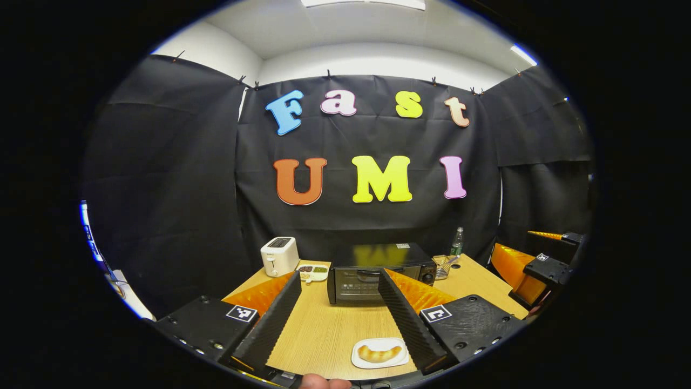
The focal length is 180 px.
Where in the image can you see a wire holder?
(442, 266)

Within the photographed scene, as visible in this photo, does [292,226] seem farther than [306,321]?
Yes

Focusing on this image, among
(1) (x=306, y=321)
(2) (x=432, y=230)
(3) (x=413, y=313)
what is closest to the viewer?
(3) (x=413, y=313)

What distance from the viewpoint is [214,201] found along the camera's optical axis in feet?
2.487

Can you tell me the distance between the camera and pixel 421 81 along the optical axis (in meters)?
0.917

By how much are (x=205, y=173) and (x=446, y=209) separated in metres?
1.422

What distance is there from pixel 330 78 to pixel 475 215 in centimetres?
149.1

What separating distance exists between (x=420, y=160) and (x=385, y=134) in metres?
0.283

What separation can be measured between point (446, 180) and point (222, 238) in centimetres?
137.6

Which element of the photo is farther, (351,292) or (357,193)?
(357,193)

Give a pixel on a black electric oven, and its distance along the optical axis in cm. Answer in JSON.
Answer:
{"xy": [374, 270], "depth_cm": 45.6}

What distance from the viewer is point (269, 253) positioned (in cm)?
64.6

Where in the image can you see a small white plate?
(360,361)

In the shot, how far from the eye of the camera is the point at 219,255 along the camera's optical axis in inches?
28.70

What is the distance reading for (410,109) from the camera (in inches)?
37.04

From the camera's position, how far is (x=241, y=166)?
3.083 ft

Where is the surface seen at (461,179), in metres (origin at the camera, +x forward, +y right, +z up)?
(0.906, 0.752, 0.138)

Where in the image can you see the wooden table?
(329, 335)

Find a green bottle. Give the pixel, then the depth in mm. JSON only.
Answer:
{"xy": [457, 243], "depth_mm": 695}

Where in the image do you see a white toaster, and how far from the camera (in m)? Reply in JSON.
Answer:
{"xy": [279, 255], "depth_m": 0.657}

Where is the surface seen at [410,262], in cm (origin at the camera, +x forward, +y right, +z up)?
(47.3, 20.8, -22.5)

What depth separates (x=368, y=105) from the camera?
0.984m

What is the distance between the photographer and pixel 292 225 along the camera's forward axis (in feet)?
3.245
